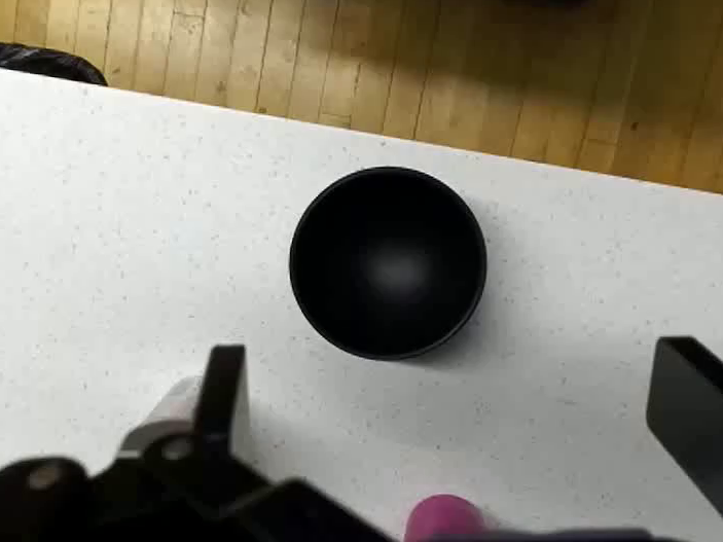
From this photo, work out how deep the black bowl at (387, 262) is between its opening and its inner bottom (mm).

53

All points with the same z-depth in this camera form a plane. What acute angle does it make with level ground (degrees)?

9

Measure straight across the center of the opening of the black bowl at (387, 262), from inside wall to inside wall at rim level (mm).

112

